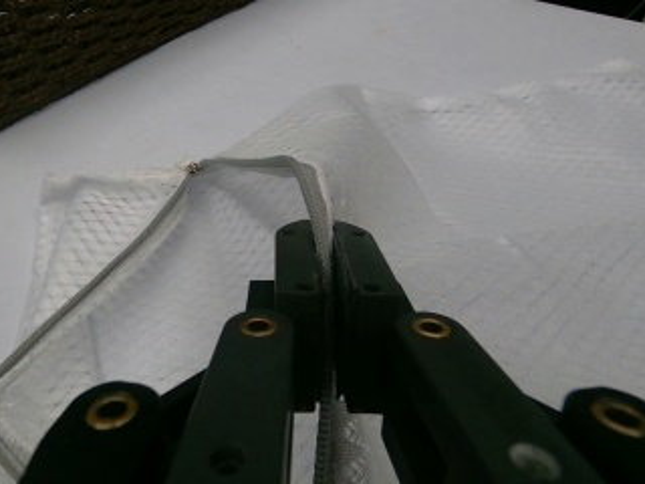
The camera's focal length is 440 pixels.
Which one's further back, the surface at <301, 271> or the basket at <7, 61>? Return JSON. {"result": "basket at <7, 61>"}
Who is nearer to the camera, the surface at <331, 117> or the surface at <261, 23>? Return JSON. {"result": "surface at <331, 117>"}
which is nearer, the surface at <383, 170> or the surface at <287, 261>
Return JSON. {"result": "surface at <287, 261>"}
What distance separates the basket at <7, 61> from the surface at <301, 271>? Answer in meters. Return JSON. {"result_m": 0.278}
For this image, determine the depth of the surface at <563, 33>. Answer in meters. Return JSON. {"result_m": 0.353}
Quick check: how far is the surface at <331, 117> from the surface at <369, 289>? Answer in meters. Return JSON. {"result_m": 0.210}
